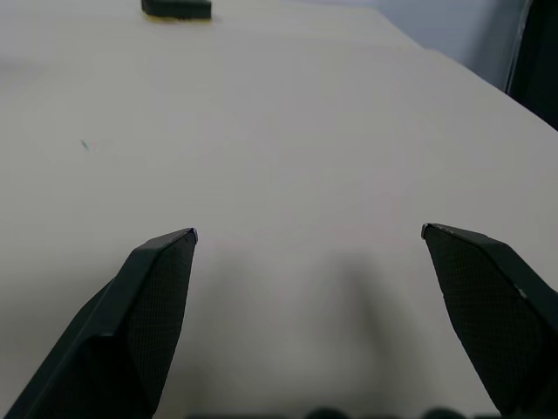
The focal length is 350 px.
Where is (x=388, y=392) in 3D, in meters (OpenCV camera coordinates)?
(0.033, 0.054, 0.100)

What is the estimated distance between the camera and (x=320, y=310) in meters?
0.120

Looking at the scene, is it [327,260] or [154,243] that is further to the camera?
[327,260]

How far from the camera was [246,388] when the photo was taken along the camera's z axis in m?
0.095

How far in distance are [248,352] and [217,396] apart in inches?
0.64

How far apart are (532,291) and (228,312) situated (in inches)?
3.19

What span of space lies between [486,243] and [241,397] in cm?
7.3

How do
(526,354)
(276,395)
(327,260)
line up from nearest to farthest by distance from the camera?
1. (526,354)
2. (276,395)
3. (327,260)

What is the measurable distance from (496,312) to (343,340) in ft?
0.176

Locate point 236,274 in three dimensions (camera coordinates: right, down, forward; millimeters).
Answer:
(-14, 23, 123)

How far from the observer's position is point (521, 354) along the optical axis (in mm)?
63

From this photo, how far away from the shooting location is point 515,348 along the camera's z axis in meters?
0.065

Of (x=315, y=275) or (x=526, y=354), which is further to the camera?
(x=315, y=275)

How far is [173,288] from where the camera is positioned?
82 millimetres

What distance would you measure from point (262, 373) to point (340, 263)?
53mm

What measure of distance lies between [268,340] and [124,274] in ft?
0.185

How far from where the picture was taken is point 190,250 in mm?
95

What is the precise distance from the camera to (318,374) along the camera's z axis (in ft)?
0.338

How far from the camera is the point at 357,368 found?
4.15 inches

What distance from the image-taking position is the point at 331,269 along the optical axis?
0.133 metres

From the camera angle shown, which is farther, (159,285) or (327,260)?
(327,260)

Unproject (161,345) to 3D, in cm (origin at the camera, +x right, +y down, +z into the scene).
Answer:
(-2.5, 3.0, 7.5)

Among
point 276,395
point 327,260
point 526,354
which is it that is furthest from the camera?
point 327,260
